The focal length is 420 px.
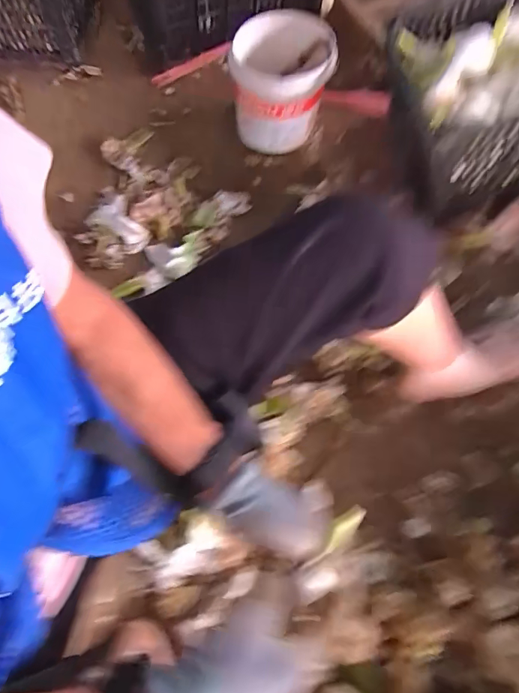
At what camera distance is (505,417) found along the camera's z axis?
72.0cm

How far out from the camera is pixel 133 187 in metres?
0.829

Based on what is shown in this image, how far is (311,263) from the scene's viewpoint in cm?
35.8

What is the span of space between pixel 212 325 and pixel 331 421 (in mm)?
365

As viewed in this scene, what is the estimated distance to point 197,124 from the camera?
2.924 feet

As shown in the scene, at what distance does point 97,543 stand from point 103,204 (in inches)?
26.48

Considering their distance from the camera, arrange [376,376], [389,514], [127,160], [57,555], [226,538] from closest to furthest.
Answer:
[57,555] < [226,538] < [389,514] < [376,376] < [127,160]

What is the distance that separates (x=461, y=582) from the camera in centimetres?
62.0

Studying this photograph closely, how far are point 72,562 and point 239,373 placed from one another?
201 mm

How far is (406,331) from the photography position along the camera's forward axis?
1.893ft

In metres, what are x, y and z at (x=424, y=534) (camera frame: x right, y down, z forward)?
(0.228, 0.261, 0.649)

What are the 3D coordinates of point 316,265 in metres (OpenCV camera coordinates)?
(0.047, -0.070, 0.357)

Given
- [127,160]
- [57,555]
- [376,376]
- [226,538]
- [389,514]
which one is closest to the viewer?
[57,555]

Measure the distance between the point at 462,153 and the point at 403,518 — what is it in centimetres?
55.7

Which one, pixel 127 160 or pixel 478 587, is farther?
pixel 127 160

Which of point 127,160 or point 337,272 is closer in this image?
point 337,272

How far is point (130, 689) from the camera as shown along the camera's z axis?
31.6 cm

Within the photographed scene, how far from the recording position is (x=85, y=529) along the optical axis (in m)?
0.314

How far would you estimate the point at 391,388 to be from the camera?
71.1 cm

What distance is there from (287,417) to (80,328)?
0.384 meters

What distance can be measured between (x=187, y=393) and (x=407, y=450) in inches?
17.19

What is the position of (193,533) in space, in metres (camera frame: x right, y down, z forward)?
(-0.091, 0.244, 0.576)
